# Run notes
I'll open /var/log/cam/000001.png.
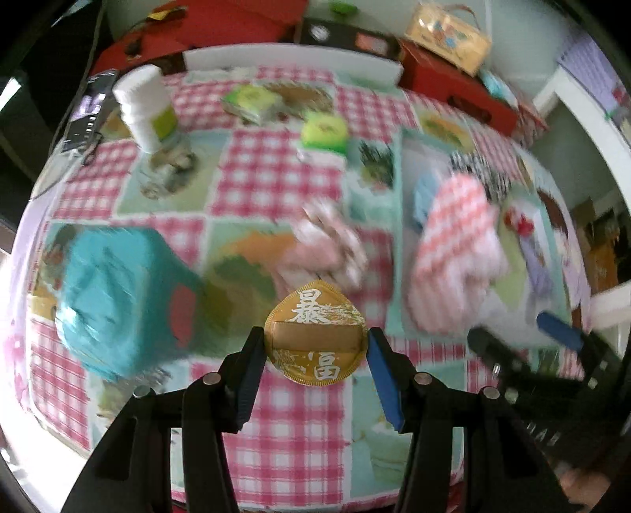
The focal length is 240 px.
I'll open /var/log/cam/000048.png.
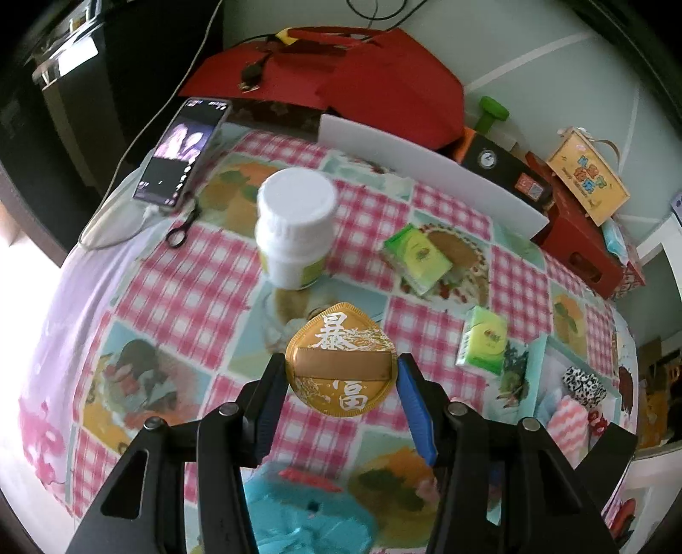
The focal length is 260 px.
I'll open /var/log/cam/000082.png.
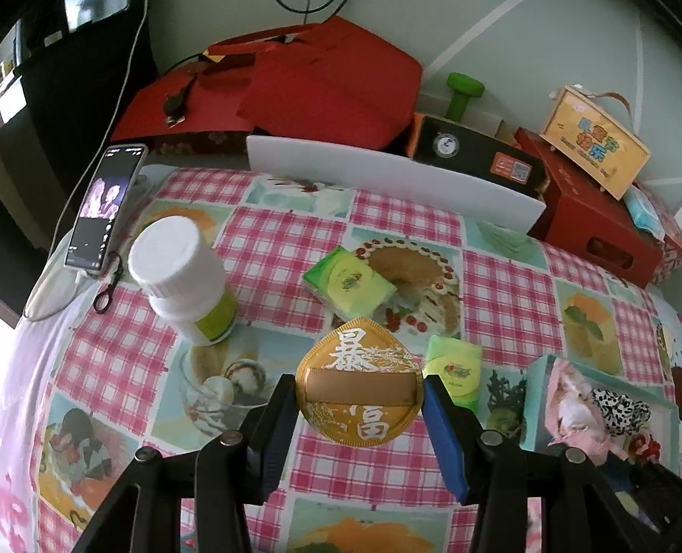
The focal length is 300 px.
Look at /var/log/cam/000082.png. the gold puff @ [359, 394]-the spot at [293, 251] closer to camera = The gold puff @ [359, 394]
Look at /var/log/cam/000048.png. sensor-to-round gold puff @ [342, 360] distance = 107 mm
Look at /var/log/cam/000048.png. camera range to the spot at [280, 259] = 177 mm
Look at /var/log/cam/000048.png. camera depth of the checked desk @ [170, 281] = 209 mm
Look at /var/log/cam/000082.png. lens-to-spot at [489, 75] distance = 439 mm
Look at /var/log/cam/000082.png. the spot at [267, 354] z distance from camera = 223 mm
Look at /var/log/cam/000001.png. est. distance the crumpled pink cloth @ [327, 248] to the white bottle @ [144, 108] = 227 mm
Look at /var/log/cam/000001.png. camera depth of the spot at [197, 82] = 256 mm
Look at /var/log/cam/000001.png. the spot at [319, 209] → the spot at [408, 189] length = 113 mm
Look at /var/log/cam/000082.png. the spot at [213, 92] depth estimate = 372 mm
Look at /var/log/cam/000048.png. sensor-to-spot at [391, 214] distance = 287 mm
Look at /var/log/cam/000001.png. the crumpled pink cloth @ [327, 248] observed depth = 165 mm
